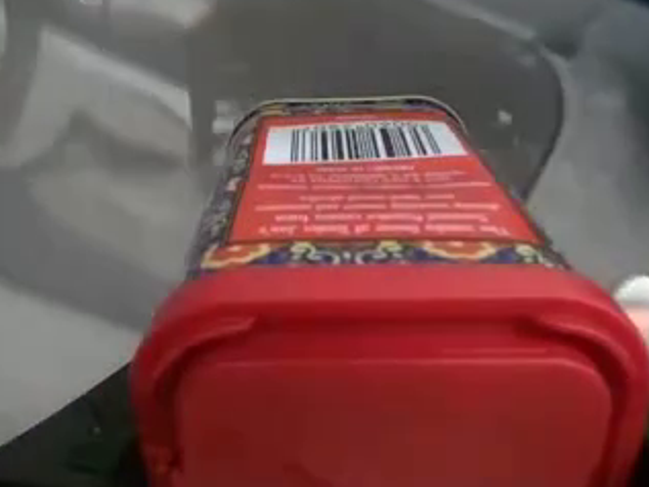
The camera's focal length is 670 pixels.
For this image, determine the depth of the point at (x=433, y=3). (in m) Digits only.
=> 0.172
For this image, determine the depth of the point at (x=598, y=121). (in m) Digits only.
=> 0.181
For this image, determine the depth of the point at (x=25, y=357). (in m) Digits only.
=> 0.216
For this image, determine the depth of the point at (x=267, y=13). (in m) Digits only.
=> 0.174
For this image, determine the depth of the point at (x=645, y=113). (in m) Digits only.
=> 0.176
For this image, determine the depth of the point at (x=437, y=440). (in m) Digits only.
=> 0.062
